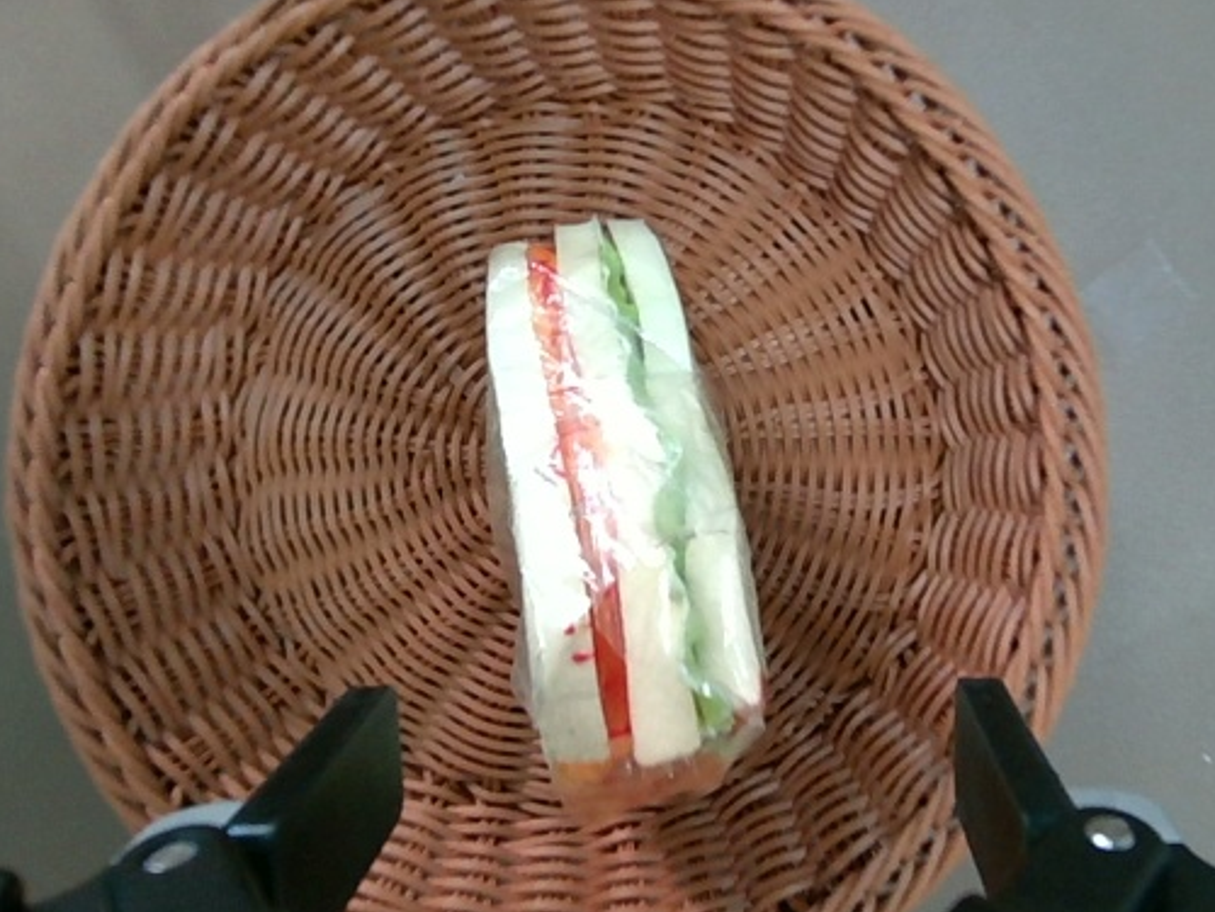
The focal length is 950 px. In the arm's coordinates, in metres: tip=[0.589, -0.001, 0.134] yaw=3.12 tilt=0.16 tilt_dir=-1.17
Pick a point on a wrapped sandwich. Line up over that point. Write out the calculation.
Wrapped sandwich: pixel (620, 509)
Going straight down, the gripper lands at: (687, 612)
Offset right in the image ≈ -0.014 m
Offset up in the image ≈ 0.020 m
Image right, in the arm's axes = (cos(yaw), sin(yaw)) = (cos(3.12), sin(3.12)) = (-1.000, 0.022)
Image up, in the arm's axes = (-sin(yaw), cos(yaw)) = (-0.022, -1.000)
Move = offset right × image right + offset up × image up = -0.014 × (-1.000, 0.022) + 0.020 × (-0.022, -1.000) = (0.014, -0.020) m
Goal = tip + move = (0.589, -0.001) + (0.014, -0.020) = (0.603, -0.021) m
Distance to move = √(0.014² + (-0.020)²) = 0.024 m
Lined up before the move (within 0.02 m)? 0.024 ≥ 0.02, so no
